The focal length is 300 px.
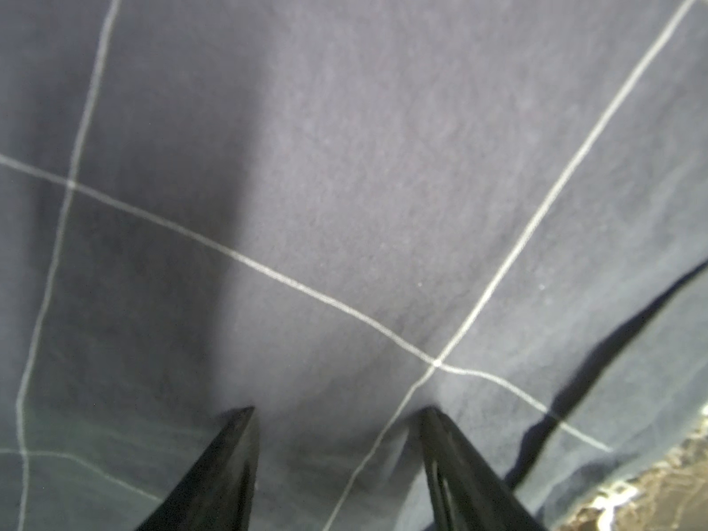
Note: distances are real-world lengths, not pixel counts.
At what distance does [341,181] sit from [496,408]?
81 mm

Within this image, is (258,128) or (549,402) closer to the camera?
(258,128)

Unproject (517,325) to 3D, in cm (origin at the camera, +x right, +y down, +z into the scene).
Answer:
(4.4, 1.5, 8.3)

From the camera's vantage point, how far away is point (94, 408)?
0.088 meters

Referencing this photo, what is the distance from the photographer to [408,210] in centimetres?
7.3

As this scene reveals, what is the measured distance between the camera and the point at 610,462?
0.100 m

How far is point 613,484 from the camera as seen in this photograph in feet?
0.344

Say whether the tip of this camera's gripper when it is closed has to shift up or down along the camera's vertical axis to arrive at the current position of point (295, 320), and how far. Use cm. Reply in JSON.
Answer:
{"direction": "up", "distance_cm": 3.4}

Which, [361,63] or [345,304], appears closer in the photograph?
[361,63]

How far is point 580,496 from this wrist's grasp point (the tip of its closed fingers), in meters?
0.086

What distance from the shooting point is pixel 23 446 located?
0.094 metres

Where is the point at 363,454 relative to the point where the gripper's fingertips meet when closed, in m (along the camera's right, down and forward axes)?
(0.007, 0.009, 0.003)

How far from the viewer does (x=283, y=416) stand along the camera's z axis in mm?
93

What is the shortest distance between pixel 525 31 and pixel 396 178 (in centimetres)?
3.6

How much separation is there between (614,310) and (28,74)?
14.8 centimetres

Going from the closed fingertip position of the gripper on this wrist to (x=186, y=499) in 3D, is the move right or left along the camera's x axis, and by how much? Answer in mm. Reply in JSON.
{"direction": "left", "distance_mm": 31}

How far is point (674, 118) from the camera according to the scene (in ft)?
0.209

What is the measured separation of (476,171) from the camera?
0.227ft

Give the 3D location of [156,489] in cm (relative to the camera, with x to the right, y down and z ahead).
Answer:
(-6.8, 7.2, 10.1)

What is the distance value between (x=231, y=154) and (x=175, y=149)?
0.042 feet

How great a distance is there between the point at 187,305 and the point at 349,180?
5.4cm

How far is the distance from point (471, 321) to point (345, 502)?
0.253ft

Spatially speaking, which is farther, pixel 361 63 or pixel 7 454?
pixel 7 454

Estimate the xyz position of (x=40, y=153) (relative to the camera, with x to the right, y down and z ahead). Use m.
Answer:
(-0.072, -0.024, 0.065)

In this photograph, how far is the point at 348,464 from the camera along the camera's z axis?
3.95 inches
